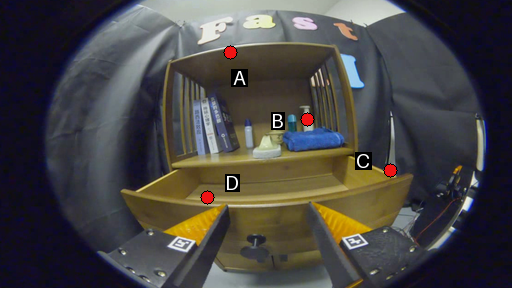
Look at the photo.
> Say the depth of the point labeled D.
About 42 centimeters.
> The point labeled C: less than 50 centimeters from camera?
Nope.
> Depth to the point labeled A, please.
About 39 centimeters.
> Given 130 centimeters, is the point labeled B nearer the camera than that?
Yep.
